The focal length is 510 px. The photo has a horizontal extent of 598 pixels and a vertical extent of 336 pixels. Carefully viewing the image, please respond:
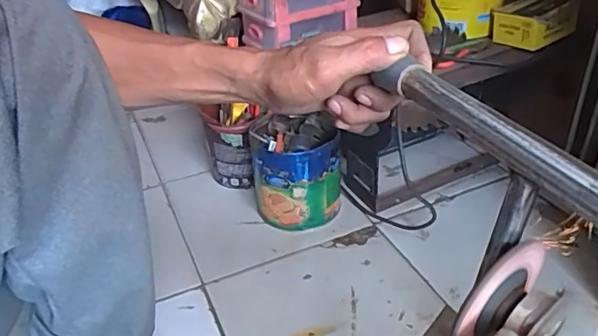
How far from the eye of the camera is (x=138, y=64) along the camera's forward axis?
0.415 m

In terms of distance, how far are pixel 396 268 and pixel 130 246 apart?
1.494 feet

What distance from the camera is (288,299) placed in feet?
2.442

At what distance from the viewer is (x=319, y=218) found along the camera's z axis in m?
0.849

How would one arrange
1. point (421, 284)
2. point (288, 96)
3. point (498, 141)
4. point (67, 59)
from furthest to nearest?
point (421, 284)
point (288, 96)
point (67, 59)
point (498, 141)

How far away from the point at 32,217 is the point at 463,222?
26.82 inches

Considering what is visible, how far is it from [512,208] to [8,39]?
31.1cm

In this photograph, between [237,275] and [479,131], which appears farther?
[237,275]

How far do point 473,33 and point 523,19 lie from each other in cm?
9.1

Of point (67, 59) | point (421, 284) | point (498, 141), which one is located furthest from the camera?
point (421, 284)

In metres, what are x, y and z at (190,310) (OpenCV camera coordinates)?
(-0.154, 0.204, 0.730)

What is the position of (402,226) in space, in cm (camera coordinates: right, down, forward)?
(17.2, 9.7, 85.4)

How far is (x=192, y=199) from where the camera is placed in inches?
37.82

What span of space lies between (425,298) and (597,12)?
54.7 centimetres

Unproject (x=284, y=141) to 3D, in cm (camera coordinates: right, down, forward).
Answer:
(-2.4, -4.3, 83.7)

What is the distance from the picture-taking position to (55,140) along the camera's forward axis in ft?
1.142

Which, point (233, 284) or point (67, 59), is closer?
point (67, 59)

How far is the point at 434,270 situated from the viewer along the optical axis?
77.1cm

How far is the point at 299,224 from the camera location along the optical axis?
84.9cm

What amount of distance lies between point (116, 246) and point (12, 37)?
186 mm

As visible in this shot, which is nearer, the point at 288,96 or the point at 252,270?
the point at 288,96

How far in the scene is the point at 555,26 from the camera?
0.808m

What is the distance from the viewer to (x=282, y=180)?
0.804 metres
